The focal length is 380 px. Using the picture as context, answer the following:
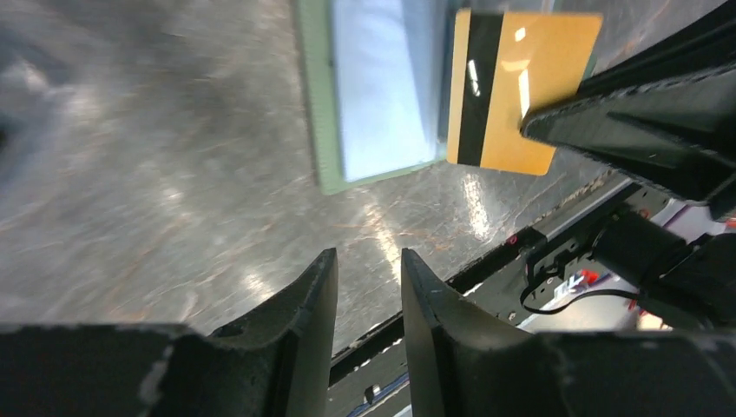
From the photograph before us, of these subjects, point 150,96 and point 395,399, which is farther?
point 395,399

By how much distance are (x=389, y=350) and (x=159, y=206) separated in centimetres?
23.4

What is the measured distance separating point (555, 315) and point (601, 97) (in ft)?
1.255

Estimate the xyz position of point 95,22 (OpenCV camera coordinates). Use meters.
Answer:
(-0.101, -0.068, 0.135)

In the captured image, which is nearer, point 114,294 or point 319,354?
point 319,354

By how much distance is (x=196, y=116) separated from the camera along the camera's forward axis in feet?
0.547

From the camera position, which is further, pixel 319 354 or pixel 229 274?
pixel 229 274

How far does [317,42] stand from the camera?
173 mm

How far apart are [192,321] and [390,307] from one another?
14.7 centimetres

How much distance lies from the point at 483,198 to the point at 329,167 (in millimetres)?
134

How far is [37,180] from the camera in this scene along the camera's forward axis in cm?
15.2

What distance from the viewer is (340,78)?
18.7cm

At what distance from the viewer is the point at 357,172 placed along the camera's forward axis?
0.723ft

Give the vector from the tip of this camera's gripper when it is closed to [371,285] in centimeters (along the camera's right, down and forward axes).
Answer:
(0.0, 3.8, 13.1)

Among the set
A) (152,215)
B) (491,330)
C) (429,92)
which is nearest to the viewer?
(491,330)

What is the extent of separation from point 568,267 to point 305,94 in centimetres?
33.5

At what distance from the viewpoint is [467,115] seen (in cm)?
18.0

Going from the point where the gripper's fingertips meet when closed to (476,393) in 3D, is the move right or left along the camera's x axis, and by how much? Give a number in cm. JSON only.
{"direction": "right", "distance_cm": 1.6}

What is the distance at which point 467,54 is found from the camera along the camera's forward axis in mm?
158

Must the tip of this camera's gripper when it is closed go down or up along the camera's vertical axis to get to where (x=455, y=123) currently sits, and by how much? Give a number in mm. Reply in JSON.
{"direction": "up", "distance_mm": 61}

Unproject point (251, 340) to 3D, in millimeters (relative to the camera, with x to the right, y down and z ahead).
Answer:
(-21, 22, 65)

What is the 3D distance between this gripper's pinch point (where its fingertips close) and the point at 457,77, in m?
0.088

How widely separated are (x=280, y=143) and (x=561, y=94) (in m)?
0.134

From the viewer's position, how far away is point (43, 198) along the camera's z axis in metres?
0.156

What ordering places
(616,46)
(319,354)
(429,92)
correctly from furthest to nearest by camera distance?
(616,46)
(429,92)
(319,354)

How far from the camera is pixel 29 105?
139mm

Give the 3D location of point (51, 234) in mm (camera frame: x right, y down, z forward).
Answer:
(-142, 10, 164)
